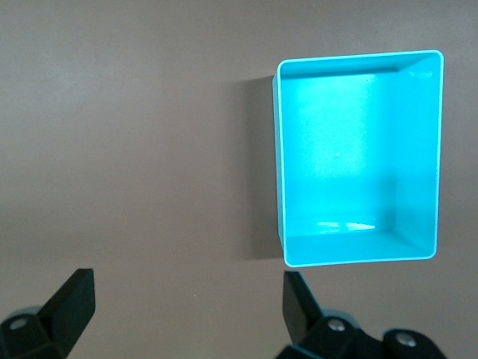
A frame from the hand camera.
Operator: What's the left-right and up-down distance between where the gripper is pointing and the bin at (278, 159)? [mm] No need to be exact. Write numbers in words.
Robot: One hundred twenty-five millimetres to the right / sixteen millimetres up
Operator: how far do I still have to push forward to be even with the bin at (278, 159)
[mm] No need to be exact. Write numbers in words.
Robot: Three hundred eighty-eight millimetres
